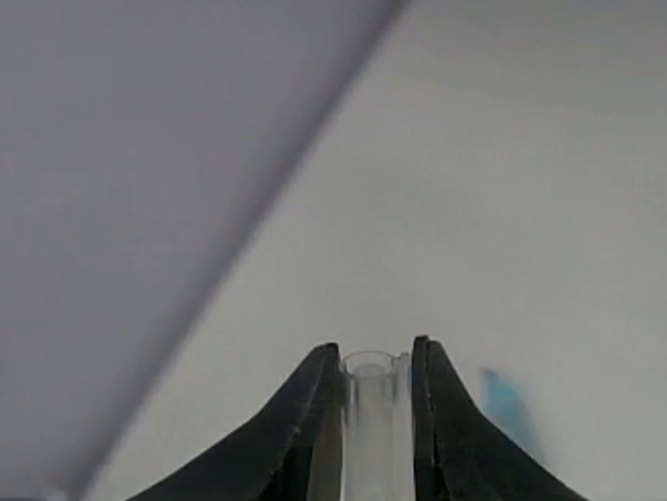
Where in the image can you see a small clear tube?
(374,455)

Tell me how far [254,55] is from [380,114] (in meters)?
0.121

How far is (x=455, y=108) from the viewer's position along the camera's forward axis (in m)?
0.623

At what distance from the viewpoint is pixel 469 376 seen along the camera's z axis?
49.0 centimetres

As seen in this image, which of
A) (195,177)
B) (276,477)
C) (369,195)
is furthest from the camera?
(195,177)

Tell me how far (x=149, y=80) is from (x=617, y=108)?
37.2cm

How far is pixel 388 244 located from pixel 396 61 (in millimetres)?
196

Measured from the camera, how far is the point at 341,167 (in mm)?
688

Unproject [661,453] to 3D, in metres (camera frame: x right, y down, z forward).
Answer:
(0.164, 0.101, 0.384)

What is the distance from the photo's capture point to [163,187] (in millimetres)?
705

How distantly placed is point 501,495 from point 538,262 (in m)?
0.433

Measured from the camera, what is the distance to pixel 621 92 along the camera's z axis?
515 millimetres

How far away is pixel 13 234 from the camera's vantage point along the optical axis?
2.155 ft

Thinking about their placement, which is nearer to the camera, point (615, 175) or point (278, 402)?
point (278, 402)

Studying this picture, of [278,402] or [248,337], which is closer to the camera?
[278,402]

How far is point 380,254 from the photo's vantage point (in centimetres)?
60.2

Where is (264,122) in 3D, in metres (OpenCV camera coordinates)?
(-0.061, -0.115, 0.731)

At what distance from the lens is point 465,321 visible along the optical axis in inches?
20.20
